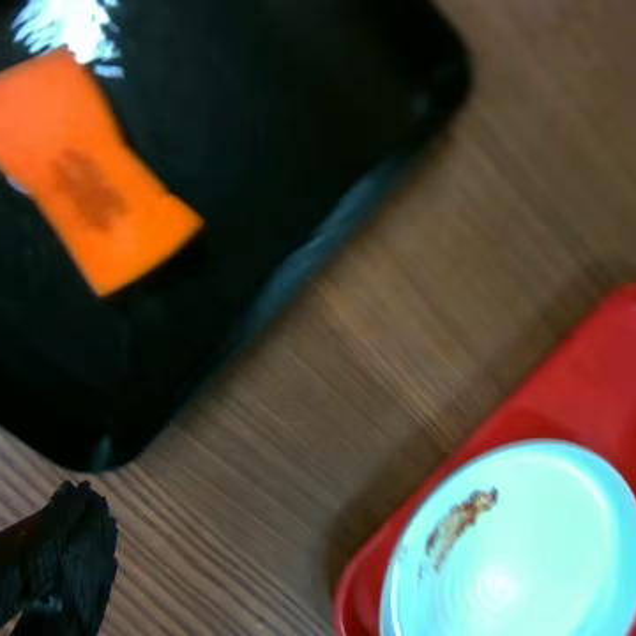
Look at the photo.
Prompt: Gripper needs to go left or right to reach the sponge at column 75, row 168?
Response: left

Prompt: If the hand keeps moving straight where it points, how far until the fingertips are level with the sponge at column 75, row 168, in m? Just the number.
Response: 0.169

